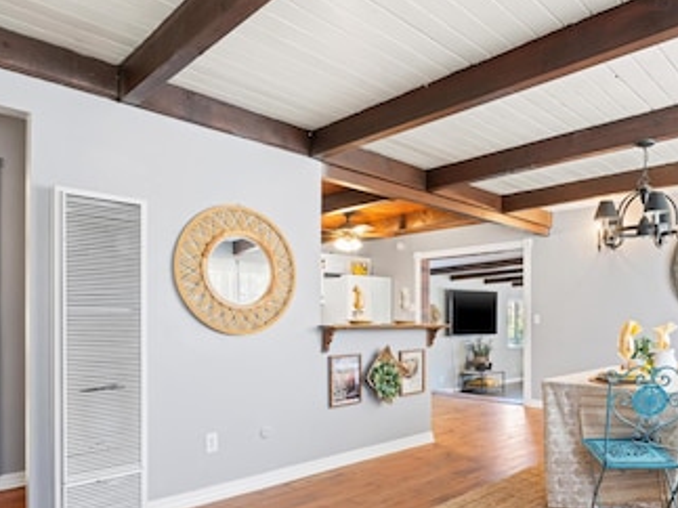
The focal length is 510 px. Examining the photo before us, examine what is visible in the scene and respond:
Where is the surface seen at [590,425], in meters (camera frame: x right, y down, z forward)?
(1.48, 1.00, 2.70)

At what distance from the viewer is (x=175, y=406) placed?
10.6 ft

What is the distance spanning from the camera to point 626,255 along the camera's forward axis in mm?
5364

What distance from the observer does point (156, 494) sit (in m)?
3.07

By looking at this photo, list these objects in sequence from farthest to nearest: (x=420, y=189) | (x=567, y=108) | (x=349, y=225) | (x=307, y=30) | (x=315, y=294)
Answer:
(x=349, y=225), (x=420, y=189), (x=315, y=294), (x=567, y=108), (x=307, y=30)

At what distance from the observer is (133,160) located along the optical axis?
3.26 metres

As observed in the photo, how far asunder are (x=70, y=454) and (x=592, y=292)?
5258mm

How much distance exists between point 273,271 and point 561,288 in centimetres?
390

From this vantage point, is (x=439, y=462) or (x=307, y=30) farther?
(x=439, y=462)

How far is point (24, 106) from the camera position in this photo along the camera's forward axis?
2.96 metres

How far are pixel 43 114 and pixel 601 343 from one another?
5.43 meters

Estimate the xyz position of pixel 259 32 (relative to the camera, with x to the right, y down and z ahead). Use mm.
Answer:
(-348, -1047, 2745)

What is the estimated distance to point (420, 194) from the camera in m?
4.87

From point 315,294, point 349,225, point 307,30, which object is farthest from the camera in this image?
point 349,225

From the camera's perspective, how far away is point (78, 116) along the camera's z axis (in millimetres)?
3110

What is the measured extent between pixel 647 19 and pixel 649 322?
3.99m

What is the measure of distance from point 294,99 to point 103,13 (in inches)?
45.0

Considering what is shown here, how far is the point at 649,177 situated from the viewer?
4461mm

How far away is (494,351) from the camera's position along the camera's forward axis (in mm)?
9294

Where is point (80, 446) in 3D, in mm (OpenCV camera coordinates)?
(-1308, 1020, 2783)

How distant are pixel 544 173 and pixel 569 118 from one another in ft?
4.41

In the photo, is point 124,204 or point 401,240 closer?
point 124,204

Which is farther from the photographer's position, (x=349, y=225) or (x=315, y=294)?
(x=349, y=225)
